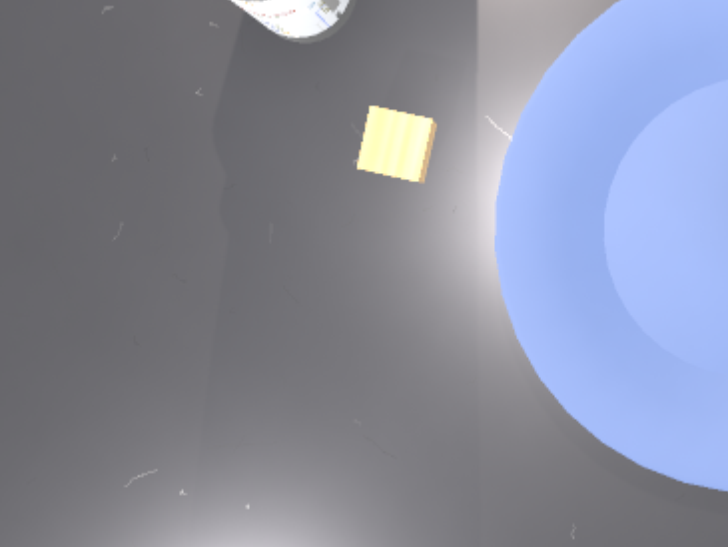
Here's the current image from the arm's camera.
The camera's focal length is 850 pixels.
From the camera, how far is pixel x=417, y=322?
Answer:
17.4 inches
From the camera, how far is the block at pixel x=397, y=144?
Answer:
16.0 inches
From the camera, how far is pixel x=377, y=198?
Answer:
17.3 inches
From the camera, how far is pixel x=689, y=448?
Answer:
16.1 inches
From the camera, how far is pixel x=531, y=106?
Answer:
15.9 inches
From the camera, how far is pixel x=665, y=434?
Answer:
16.2 inches
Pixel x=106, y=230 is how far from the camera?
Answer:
18.3 inches
